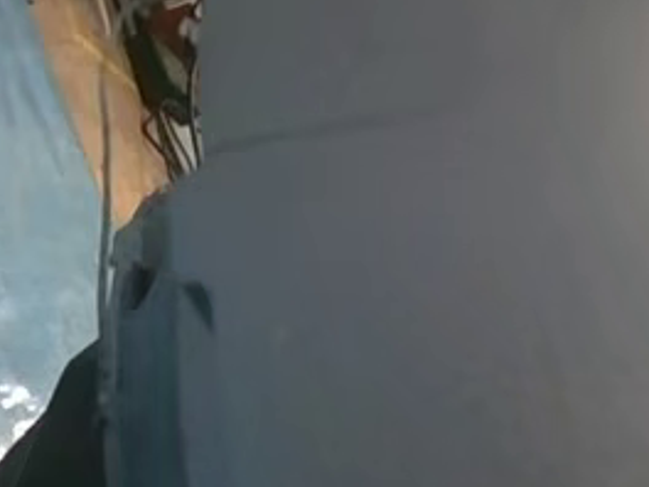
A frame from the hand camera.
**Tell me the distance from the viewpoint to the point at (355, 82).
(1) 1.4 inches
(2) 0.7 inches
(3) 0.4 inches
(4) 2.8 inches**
(4) 2.8 inches

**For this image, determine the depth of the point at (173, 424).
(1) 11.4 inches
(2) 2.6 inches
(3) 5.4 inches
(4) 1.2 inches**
(2) 2.6 inches

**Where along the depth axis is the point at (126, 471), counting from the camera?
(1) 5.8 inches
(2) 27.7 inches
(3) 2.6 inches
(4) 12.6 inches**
(3) 2.6 inches

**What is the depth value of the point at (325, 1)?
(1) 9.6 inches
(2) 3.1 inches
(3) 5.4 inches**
(2) 3.1 inches

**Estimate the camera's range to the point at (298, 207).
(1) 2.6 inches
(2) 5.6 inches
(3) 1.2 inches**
(1) 2.6 inches

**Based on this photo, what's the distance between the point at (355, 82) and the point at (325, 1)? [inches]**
0.4 inches

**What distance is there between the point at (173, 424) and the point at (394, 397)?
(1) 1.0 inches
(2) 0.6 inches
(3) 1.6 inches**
(2) 0.6 inches

